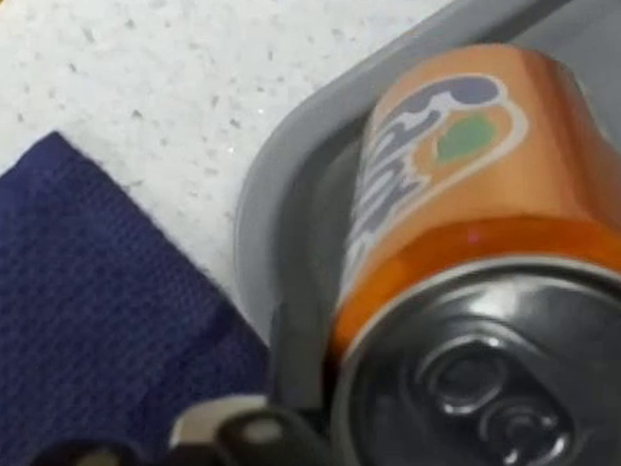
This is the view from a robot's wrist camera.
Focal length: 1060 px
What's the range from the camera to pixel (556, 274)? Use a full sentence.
Along the camera's viewing axis, pixel (556, 274) is 13.6 cm out.
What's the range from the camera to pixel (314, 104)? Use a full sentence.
Along the camera's viewing axis, pixel (314, 104) is 29.0 cm out.
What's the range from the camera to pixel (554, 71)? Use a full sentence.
Along the camera's viewing axis, pixel (554, 71) is 20.3 cm out.
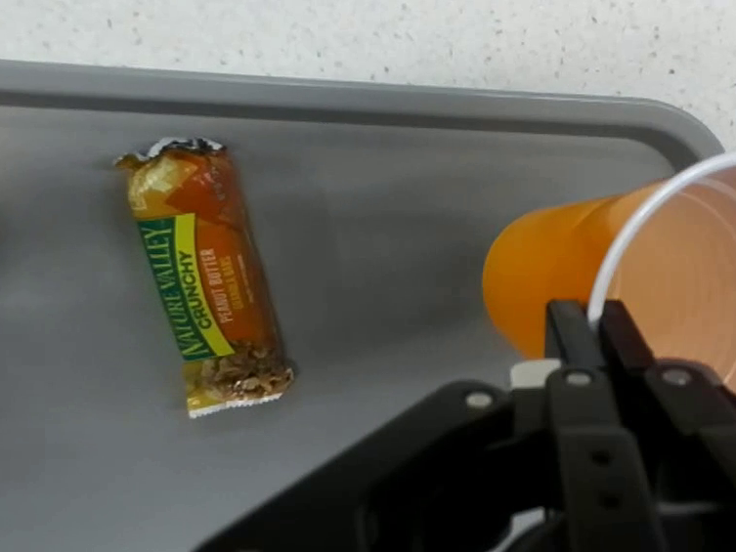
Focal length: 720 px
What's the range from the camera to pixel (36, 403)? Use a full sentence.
Along the camera's viewing axis, pixel (36, 403) is 36.3 cm out.
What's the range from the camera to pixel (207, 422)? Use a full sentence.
Along the camera's viewing axis, pixel (207, 422) is 36.9 cm out.
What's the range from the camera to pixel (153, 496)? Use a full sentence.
Along the camera's viewing axis, pixel (153, 496) is 38.8 cm out.
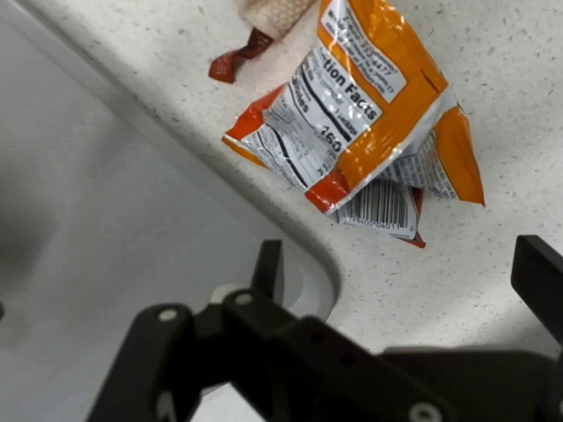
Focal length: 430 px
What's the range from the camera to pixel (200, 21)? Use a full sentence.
Along the camera's viewing axis, pixel (200, 21) is 20.3 cm out.
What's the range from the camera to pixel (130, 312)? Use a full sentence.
Along the camera's viewing axis, pixel (130, 312) is 31.9 cm out.
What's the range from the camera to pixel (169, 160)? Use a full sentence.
Along the camera's viewing axis, pixel (169, 160) is 24.0 cm out.
